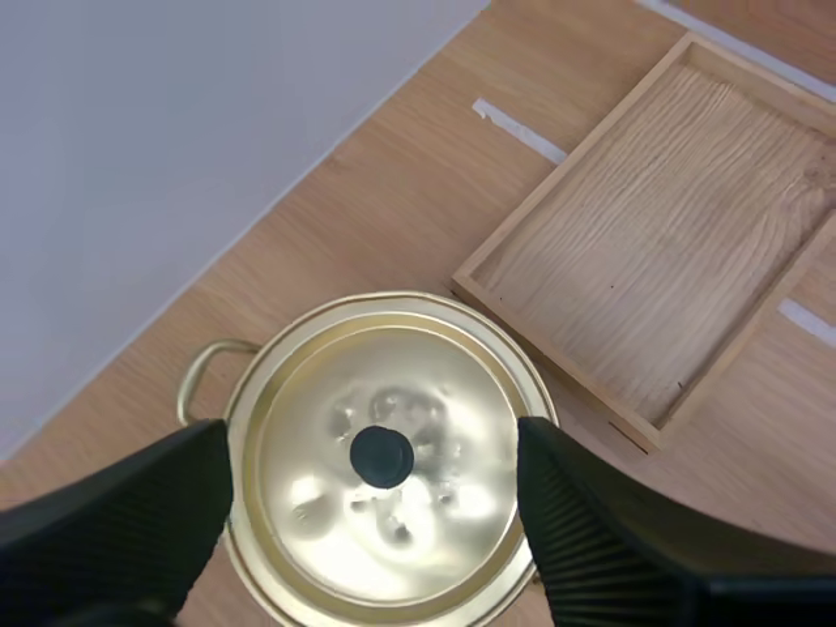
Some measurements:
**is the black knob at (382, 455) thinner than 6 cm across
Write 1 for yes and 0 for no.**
1

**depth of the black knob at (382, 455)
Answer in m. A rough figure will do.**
0.22 m

